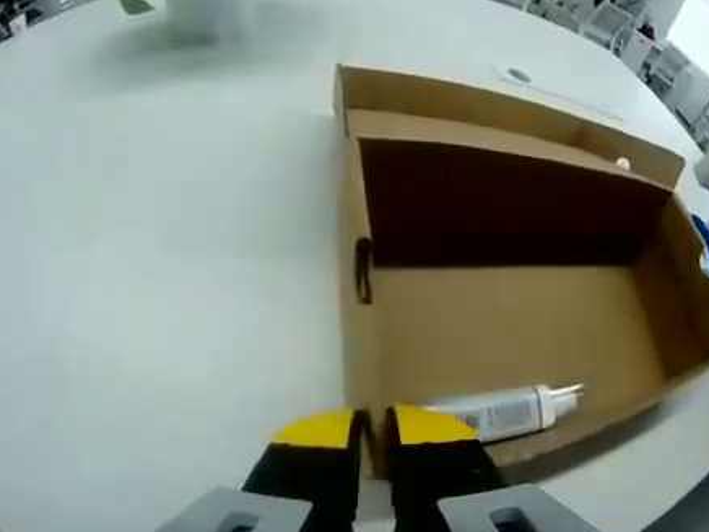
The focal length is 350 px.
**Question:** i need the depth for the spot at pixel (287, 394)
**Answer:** 0.185m

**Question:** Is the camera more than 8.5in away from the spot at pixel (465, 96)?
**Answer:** yes

